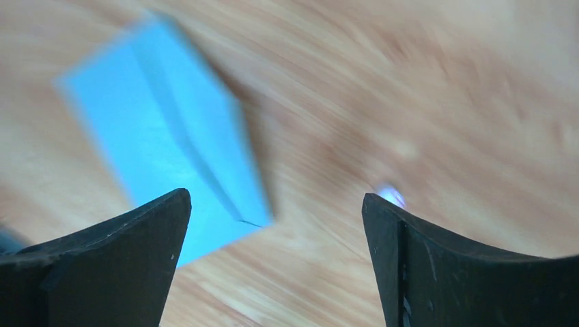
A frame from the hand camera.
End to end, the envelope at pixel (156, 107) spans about 219 millimetres.
